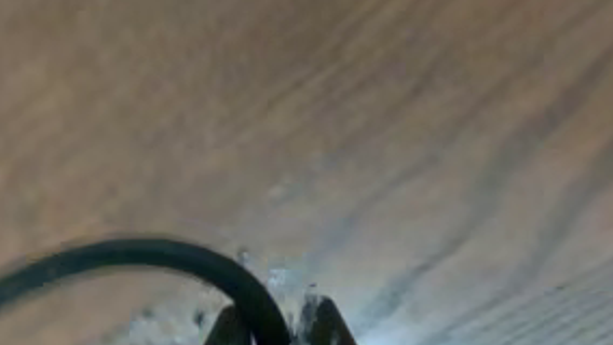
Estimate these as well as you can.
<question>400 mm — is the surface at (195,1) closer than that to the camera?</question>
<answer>Yes</answer>
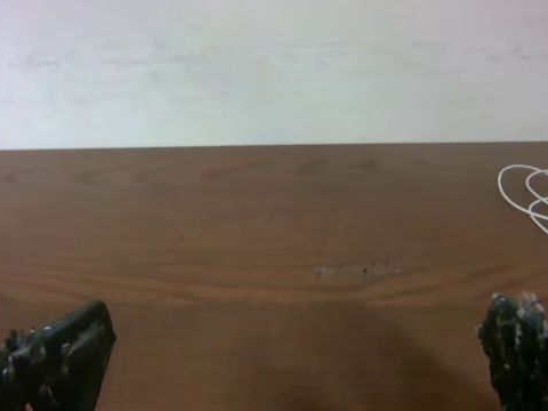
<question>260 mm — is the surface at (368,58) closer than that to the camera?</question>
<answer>No</answer>
